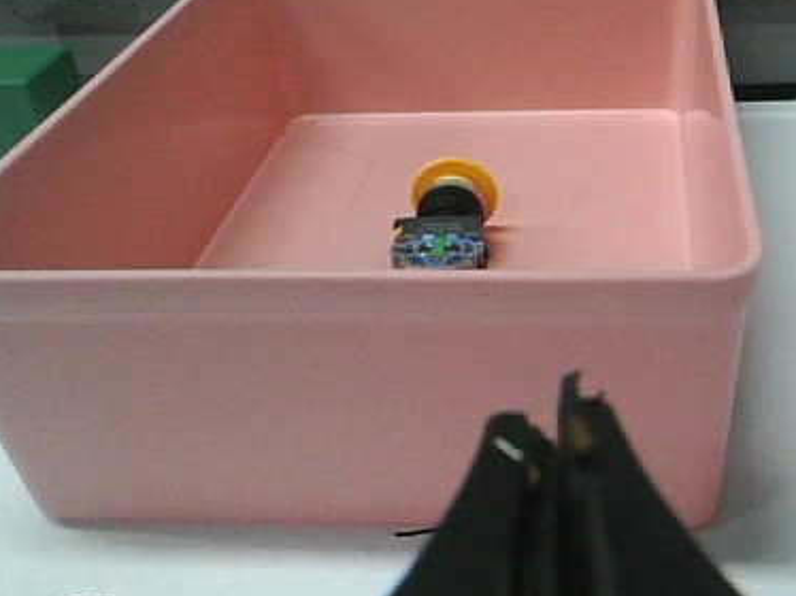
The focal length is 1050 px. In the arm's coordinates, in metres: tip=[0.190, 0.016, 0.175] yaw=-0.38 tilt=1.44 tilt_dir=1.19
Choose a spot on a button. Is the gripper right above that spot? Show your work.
Button: pixel (445, 218)
Spot straight below the gripper: below the picture
Error right in the picture: about -0.050 m
Error up in the picture: about 0.291 m
Picture right, in the arm's axes = (cos(yaw), sin(yaw)) = (cos(-0.38), sin(-0.38)) = (0.929, -0.371)
Picture up, in the arm's axes = (-sin(yaw), cos(yaw)) = (0.371, 0.929)
Move = error right * picture right + error up * picture up = -0.050 * (0.929, -0.371) + 0.291 * (0.371, 0.929) = (0.062, 0.289) m
Goal = tip + move = (0.190, 0.016) + (0.062, 0.289) = (0.252, 0.305) m
Length of the move = sqrt(0.062^2 + 0.289^2) = 0.296 m
Lined up (within 0.02 m)? 0.296 >= 0.02, so no
